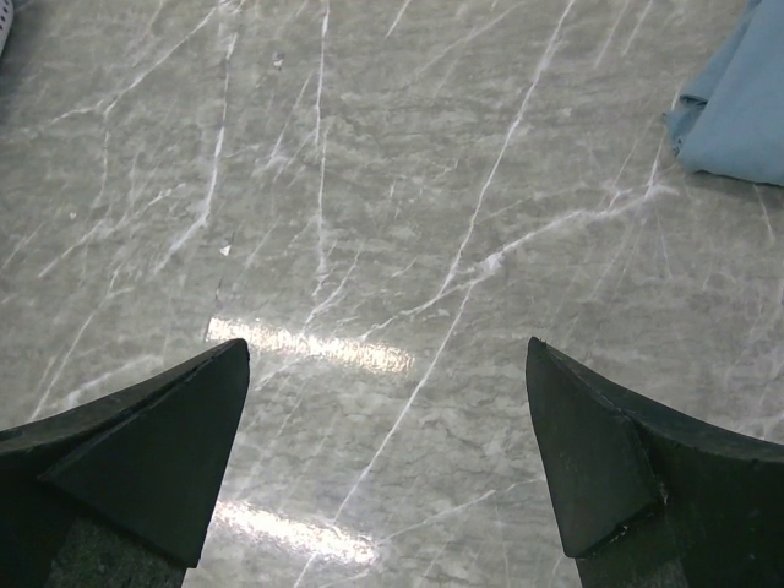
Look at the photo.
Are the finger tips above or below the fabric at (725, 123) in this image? The finger tips appear below the fabric at (725, 123) in the image.
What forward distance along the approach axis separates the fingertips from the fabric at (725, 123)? 9 in in the pointing direction.
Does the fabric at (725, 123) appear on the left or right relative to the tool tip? Should be right.
